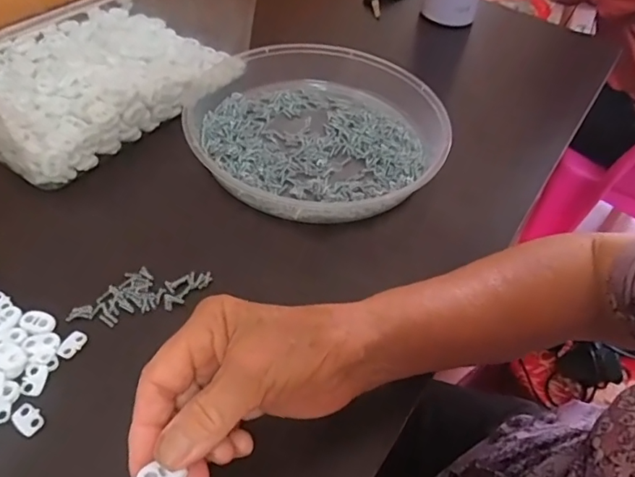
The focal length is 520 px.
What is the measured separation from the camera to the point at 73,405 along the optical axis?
0.312 m

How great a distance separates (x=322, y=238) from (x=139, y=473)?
0.228 metres

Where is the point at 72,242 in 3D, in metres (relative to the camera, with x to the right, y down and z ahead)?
(-0.182, 0.003, 0.387)

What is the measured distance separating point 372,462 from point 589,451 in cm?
12.0

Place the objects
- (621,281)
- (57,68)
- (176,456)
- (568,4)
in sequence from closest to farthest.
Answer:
1. (176,456)
2. (621,281)
3. (57,68)
4. (568,4)

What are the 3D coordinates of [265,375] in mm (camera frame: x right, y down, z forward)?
(-24, 62, 233)

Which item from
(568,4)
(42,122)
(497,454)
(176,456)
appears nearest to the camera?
(176,456)

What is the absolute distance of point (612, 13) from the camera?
888 millimetres

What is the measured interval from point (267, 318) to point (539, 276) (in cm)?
17.5

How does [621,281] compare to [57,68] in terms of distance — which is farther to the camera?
[57,68]

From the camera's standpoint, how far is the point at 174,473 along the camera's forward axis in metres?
0.235

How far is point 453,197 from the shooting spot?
465mm

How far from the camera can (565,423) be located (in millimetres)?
417

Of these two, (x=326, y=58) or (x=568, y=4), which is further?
(x=568, y=4)

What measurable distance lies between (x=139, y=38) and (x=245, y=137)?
19.9 centimetres

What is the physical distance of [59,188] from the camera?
0.427 meters

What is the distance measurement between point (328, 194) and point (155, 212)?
0.142 meters

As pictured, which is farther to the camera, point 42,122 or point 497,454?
point 42,122

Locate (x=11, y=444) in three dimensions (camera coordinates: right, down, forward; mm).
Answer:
(-172, 115, 292)

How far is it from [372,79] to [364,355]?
0.367m

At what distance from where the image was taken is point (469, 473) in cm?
38.4

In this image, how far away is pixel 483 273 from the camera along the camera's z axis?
1.046 ft

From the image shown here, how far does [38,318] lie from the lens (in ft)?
1.122
